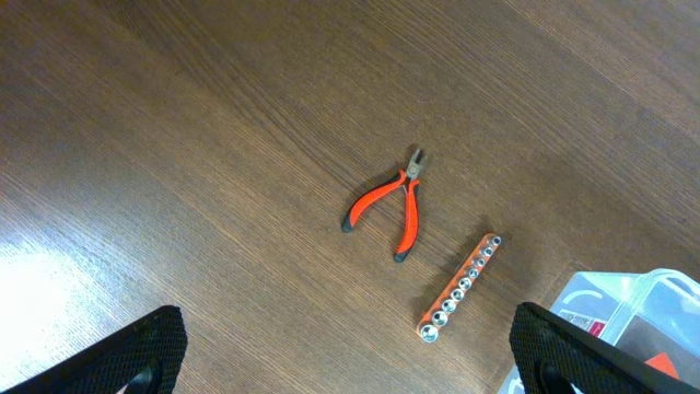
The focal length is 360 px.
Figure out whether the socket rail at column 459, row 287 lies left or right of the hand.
right
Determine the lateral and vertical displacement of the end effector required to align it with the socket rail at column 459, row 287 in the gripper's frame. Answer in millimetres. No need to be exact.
right by 102 mm / down by 150 mm
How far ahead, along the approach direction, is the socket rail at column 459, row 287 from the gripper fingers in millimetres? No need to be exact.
193 mm
